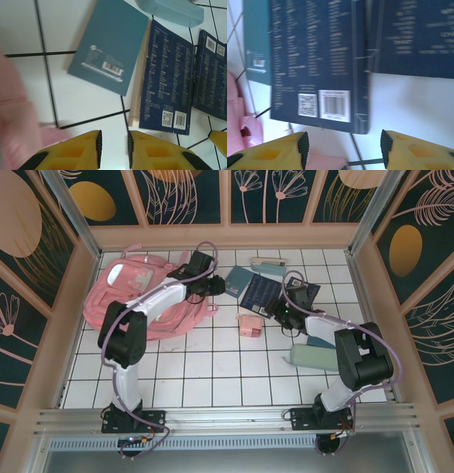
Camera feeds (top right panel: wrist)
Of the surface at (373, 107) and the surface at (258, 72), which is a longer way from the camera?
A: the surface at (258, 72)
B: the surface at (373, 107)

A

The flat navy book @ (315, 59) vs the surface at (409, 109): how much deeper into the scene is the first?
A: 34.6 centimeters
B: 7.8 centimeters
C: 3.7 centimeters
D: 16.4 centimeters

C

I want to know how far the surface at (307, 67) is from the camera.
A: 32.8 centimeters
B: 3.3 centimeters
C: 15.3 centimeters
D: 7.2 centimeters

C

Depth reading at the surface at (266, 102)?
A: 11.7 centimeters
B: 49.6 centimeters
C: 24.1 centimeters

C

